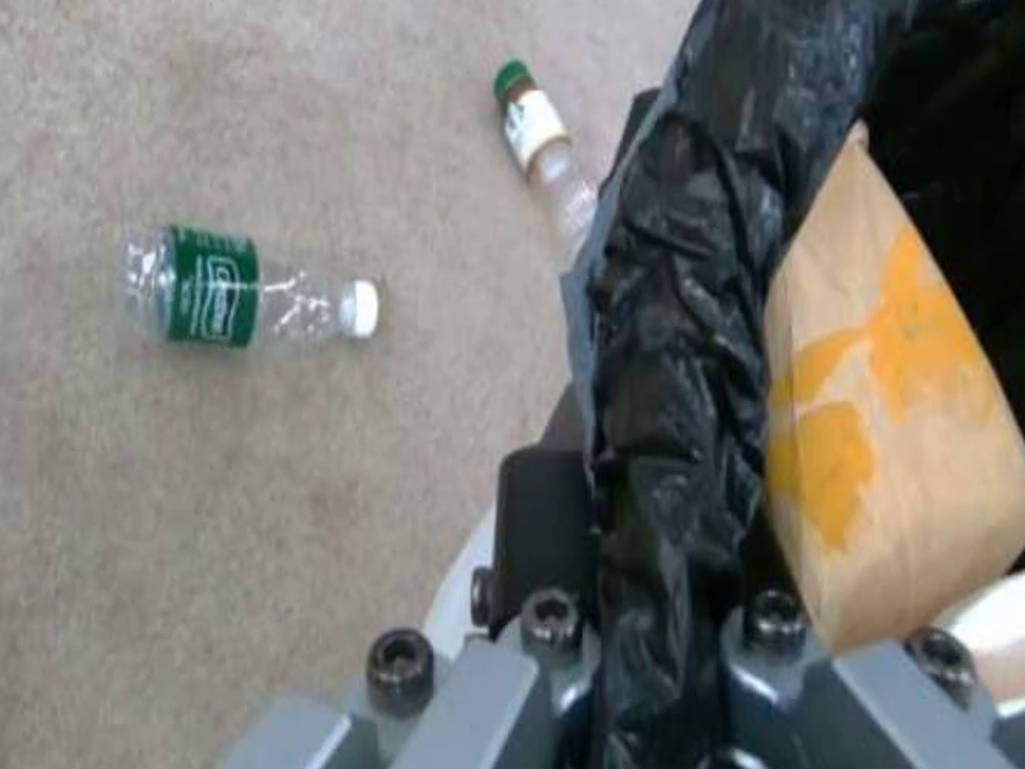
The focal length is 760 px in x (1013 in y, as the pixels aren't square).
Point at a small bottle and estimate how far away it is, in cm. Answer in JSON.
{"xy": [196, 285], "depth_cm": 49.1}
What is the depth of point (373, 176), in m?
0.68
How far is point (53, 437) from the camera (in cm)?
47.2
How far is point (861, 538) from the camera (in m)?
0.13
